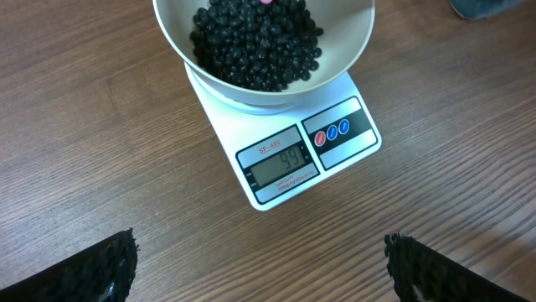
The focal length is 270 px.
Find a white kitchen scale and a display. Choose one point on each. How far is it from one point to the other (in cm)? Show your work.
White kitchen scale: pixel (291, 143), depth ≈ 26.8 cm
Display: pixel (286, 162), depth ≈ 26.7 cm
Gap across the image ≈ 1.9 cm
Depth gap = 26.8 - 26.7 = 0.1 cm
Distance = √(gap across the image² + depth gap²) = √(1.9² + 0.1²) = 1.9 cm
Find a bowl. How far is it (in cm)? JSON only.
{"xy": [343, 16], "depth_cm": 24.6}
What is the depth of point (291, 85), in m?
0.256
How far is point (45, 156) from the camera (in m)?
0.258
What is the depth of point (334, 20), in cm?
25.7
